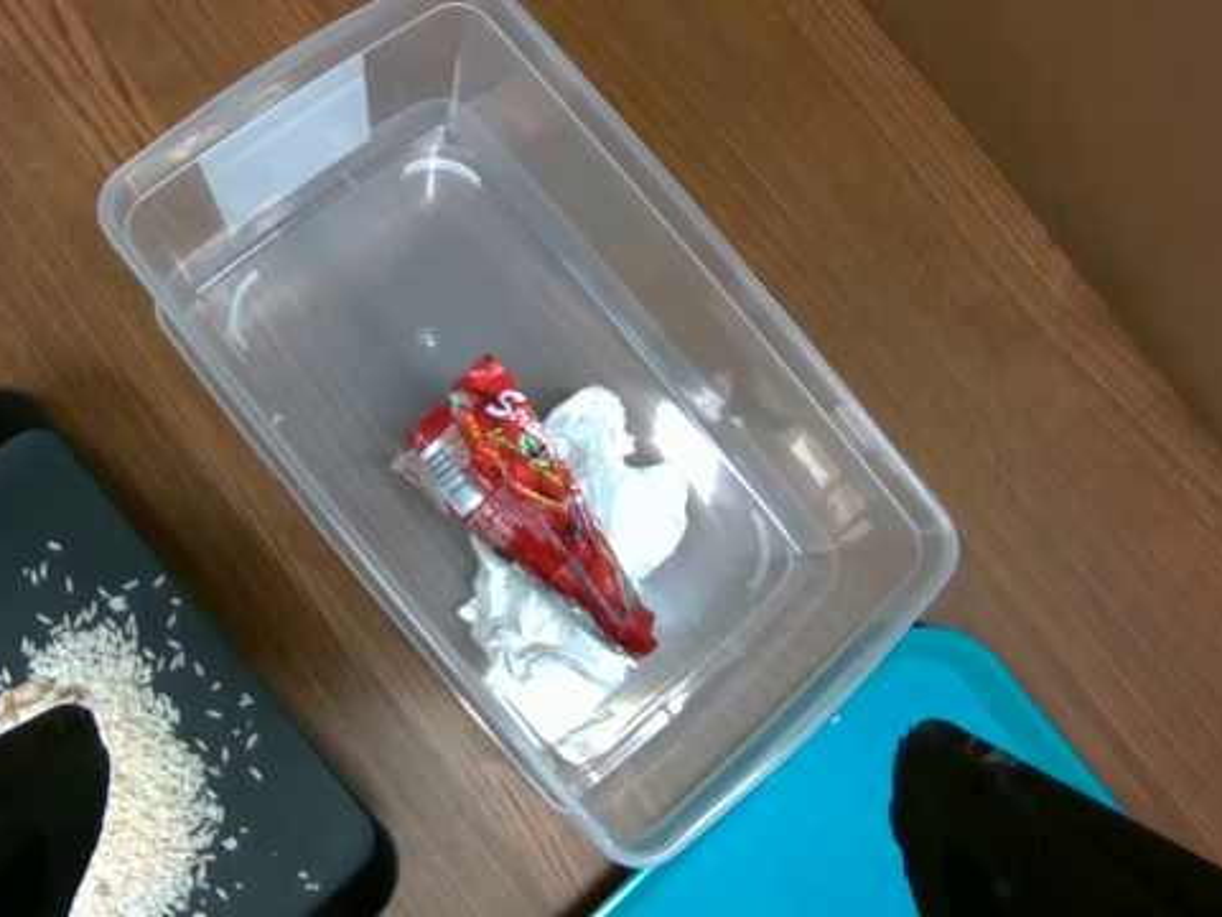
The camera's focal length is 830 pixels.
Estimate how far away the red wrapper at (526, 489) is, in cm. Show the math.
Physical size ≈ 12.3 cm
Opposite edges: (440, 404), (653, 616)
Apparent size = sqrt((653 - 440)^2 + (616 - 404)^2) = 301 px
Distance = focal length * physical size / apparent size = 830 * 12.3 / 301 = 33.9 cm
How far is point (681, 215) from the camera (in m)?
0.334
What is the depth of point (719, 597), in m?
0.411
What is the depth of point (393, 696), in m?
0.382
